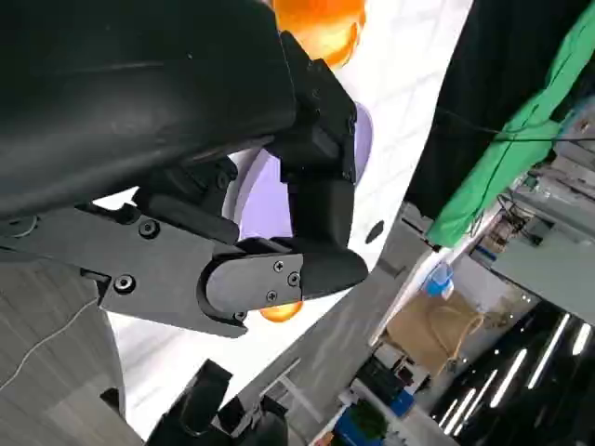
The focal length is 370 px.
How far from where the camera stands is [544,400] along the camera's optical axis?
3898 millimetres

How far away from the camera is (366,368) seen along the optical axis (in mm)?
5660

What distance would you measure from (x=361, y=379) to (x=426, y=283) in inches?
190.84

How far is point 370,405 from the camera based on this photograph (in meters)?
5.428

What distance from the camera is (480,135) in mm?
732

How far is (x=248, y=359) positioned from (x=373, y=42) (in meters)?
0.517

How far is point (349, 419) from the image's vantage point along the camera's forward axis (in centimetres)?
540.4

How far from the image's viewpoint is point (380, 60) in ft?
1.240

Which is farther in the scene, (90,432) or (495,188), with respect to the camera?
(90,432)

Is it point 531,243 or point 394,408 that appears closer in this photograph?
point 531,243

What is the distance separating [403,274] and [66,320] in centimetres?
109.0

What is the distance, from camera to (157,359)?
0.395 metres

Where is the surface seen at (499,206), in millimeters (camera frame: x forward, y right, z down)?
(1473, 797, -72)

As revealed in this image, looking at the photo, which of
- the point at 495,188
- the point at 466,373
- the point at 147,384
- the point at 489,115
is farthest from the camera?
the point at 466,373

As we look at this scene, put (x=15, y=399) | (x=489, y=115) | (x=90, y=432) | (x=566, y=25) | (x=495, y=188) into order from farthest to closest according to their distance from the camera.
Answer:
(x=90, y=432)
(x=15, y=399)
(x=495, y=188)
(x=489, y=115)
(x=566, y=25)

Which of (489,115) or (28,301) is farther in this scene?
(28,301)

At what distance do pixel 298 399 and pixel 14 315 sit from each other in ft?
9.544

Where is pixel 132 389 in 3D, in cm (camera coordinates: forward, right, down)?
(39.1, -18.3, 17.9)

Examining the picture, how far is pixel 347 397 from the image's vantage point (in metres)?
5.553

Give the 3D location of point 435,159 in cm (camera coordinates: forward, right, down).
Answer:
(82.4, 30.0, -14.8)

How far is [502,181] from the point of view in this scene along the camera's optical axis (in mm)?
928

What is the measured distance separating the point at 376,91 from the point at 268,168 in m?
0.168

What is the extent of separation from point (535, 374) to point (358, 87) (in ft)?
15.705
